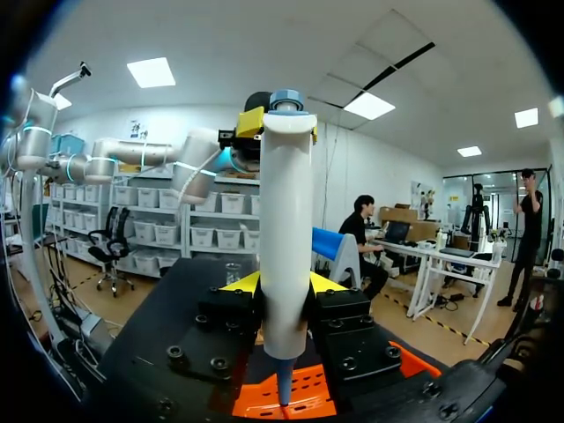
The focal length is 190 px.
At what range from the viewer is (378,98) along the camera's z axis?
2.008 m

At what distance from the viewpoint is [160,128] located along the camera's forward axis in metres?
2.253

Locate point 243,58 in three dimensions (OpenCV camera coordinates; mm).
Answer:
(-458, -1604, 1520)

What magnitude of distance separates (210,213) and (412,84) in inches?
115.28

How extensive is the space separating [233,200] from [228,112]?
150.7cm

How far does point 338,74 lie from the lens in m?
1.703

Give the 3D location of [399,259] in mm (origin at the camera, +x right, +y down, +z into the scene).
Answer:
(2070, 976, 2823)

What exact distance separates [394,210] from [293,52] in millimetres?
3073

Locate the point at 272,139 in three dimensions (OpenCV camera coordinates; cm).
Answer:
(-0.6, -2.8, 7.7)

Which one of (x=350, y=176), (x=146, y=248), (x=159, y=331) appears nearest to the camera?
(x=159, y=331)

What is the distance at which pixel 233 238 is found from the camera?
207.1 centimetres

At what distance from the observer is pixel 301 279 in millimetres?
80

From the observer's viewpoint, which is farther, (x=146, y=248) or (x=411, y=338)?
(x=146, y=248)

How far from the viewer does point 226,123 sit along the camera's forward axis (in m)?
2.556

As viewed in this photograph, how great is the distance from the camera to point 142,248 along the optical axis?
2003 mm

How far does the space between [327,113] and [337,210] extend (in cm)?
163.9

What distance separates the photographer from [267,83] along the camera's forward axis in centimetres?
202.1

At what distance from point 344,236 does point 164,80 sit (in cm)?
270.9

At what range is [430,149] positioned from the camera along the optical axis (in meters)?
3.257

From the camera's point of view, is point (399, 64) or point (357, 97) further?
point (357, 97)

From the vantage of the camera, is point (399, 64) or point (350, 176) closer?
point (399, 64)

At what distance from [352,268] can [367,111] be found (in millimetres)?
2794

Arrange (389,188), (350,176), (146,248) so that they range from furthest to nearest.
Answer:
(389,188), (350,176), (146,248)
